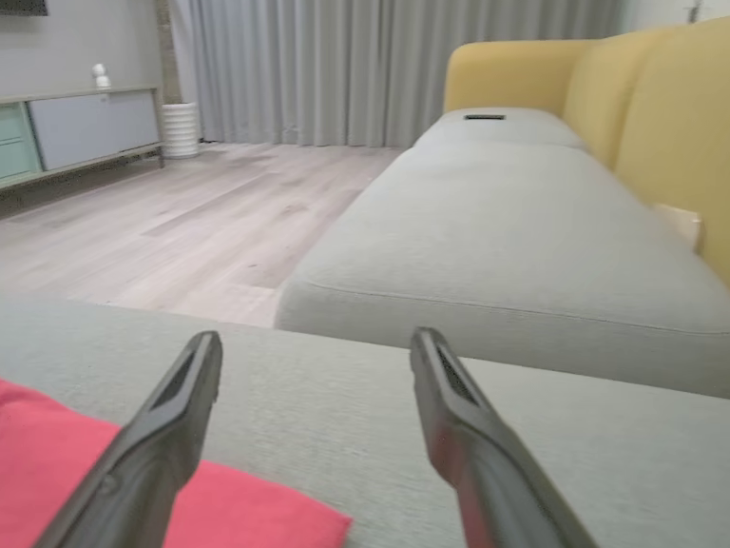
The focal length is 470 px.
Q: Nearer to camera: the spot at [347, 278], or the spot at [572, 18]?
A: spot at [347, 278]
Q: Measure the straight-line distance from the spot at [347, 278] to the spot at [415, 173]. Answer in cm. No need to be exact. Number only.
A: 50
Q: Is the camera more than 770 centimetres away from the spot at [417, 130]?
A: No.
Q: Need depth of the spot at [409, 102] from the camera. Answer in cm. No need to be exact. Number only.
A: 363
Q: Would you say the spot at [415, 173] sits under 70 centimetres away from the camera?
A: No.
Q: What is the distance between the spot at [409, 102] and the spot at [658, 409], measured point to point (cm)? No need to be exact. Number only.
A: 357
Q: Work out how far the spot at [143, 304] is from the camera's viewpoint. Answer in cm. No need to be exact. Number only.
A: 124
